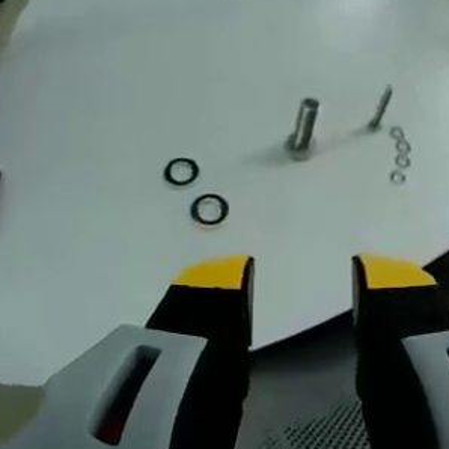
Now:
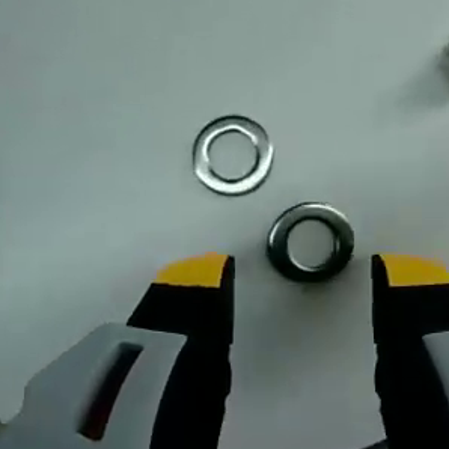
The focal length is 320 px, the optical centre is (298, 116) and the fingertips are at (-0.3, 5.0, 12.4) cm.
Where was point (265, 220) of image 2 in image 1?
[197, 210]
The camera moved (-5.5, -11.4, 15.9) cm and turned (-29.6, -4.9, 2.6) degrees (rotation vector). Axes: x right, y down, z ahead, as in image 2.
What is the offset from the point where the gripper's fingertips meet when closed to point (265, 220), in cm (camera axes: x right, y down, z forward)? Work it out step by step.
Match in image 1: (197, 210)
Lens distortion: significant, but it mostly cancels in the depth
With the camera's turn undone = (197, 210) rotated by (29.6, 4.9, -2.6) degrees = (229, 44)
Shift in y = 44 − 220 = -176 px
Pixels from centre = 44 − 116 = -72 px
Depth = (focal length × move down − pixels from centre × move ahead) / shift = (320 × (-11.4) − (-72) × 15.9) / (-176) = (-3648 − (-1144.8)) / (-176) = -2503.2 / (-176) = 14.2 cm
Right of the camera ≈ -1.5 cm
Down from the camera ≈ 4.8 cm
Offset = (right, down, depth) − fingertips = (-1.5, 4.8, 14.2) − (-0.3, 5.0, 12.4) = (-1.2, -0.2, 1.8) cm
Between the fingers? no
